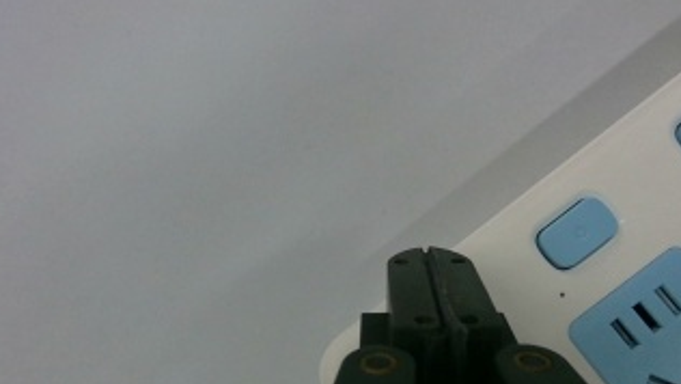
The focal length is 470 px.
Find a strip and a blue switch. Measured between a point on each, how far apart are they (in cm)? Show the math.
Strip: at (664, 285), depth ≈ 10.9 cm
Blue switch: at (578, 231), depth ≈ 11.2 cm
Difference in the image plane ≈ 2.3 cm
Depth difference = 11.2 − 10.9 = 0.3 cm
Total distance = √(difference in the image plane² + depth difference²) = √(2.3² + 0.3²) = 2.3 cm
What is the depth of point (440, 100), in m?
0.153
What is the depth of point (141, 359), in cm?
15.9
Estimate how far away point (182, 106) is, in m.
0.166
